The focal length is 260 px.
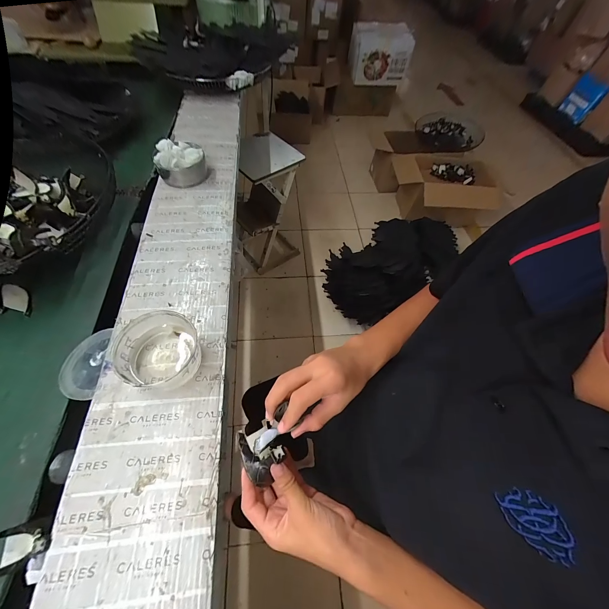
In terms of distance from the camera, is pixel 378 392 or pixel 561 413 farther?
pixel 378 392

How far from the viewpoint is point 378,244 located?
1716 mm

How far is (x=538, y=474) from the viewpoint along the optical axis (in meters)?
0.18

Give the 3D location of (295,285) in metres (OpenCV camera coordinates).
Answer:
(-0.056, -0.115, 1.584)

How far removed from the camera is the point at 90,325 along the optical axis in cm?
50.0

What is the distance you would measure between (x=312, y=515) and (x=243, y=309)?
4.140 ft

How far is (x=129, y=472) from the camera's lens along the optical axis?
1.187ft

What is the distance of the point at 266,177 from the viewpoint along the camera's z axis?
119.7 centimetres

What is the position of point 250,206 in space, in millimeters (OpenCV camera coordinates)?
(-300, -543, 1473)

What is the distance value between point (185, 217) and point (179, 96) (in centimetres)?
67.5

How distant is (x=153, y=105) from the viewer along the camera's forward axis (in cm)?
102.9

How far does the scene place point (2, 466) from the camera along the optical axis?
0.38m

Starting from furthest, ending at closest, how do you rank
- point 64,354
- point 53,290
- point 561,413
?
point 53,290 → point 64,354 → point 561,413

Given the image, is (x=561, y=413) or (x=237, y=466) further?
(x=237, y=466)

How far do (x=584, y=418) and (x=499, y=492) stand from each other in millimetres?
94

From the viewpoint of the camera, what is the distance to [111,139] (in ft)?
2.53

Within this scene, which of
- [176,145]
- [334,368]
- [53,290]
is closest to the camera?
[334,368]

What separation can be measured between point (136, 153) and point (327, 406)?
945 mm

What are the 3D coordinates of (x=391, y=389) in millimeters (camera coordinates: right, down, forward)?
(116, 114, 354)

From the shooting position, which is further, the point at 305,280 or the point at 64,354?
the point at 305,280

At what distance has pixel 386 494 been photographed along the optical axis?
31.3cm

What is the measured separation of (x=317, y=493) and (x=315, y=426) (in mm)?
105

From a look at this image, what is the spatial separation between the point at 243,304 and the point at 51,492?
45.39 inches
